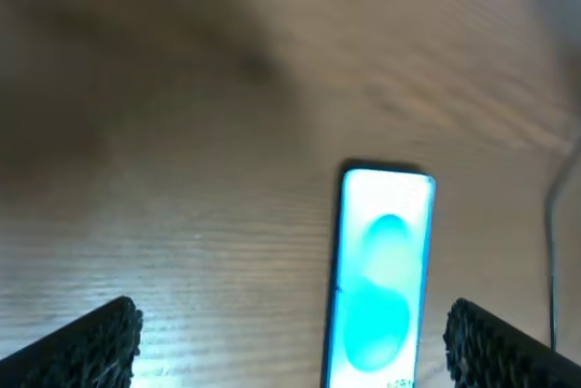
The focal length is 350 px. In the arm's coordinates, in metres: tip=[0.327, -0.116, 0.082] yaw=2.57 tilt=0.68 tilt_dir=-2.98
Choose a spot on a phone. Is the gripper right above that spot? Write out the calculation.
Phone: pixel (385, 193)
Spot straight below the gripper: (199, 258)
Error right in the picture ~ 0.116 m
Error up in the picture ~ 0.032 m
Picture right, in the arm's axes = (cos(yaw), sin(yaw)) = (cos(2.57), sin(2.57)) = (-0.841, 0.541)
Picture up, in the arm's axes = (-sin(yaw), cos(yaw)) = (-0.541, -0.841)
Move = error right * picture right + error up * picture up = 0.116 * (-0.841, 0.541) + 0.032 * (-0.541, -0.841) = (-0.115, 0.036) m
New position = tip + move = (0.327, -0.116) + (-0.115, 0.036) = (0.212, -0.080) m
Length of the move = sqrt((-0.115)**2 + 0.036**2) = 0.121 m
Lined up (within 0.02 m)? 0.121 >= 0.02, so no
